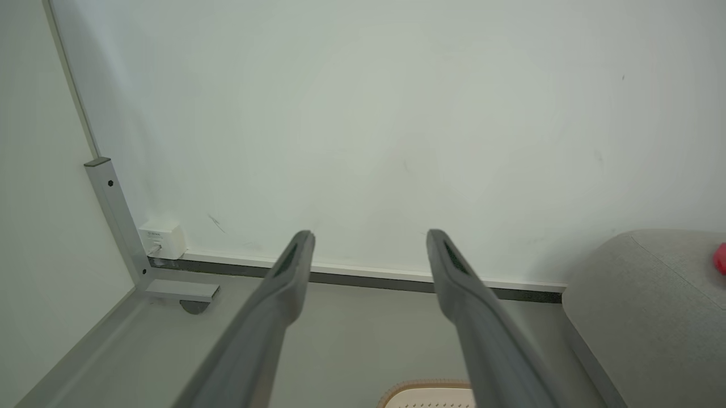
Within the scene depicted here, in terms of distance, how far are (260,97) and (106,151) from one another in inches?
16.39

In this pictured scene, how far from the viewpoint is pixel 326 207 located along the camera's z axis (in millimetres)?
684

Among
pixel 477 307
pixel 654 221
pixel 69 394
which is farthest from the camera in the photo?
pixel 654 221

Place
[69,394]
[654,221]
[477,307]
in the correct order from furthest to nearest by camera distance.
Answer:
[654,221], [69,394], [477,307]

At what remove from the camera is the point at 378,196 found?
666 millimetres

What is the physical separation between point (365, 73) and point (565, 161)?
0.476m

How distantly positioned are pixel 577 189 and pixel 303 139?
64.2cm

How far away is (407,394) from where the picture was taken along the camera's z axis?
0.421m

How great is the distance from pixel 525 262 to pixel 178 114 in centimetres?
92.4

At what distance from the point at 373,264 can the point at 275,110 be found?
456 millimetres

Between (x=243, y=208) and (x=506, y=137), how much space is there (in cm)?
63.8

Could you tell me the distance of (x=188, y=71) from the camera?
1.812 feet

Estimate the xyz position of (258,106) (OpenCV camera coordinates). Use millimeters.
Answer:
(-220, -230, 580)

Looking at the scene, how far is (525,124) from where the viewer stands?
57.1 cm

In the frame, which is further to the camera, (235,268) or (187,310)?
(235,268)

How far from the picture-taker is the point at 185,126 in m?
0.606

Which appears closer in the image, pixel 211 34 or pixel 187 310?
pixel 211 34

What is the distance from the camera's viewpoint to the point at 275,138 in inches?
24.02

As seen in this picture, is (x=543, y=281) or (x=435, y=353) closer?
(x=435, y=353)

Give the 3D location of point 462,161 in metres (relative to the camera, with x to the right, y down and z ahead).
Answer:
(0.221, -0.121, 0.614)

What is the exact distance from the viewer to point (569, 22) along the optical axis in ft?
1.583

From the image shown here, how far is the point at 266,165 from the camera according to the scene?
25.17 inches

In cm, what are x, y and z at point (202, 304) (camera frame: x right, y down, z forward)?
(-39.0, 21.7, 66.2)
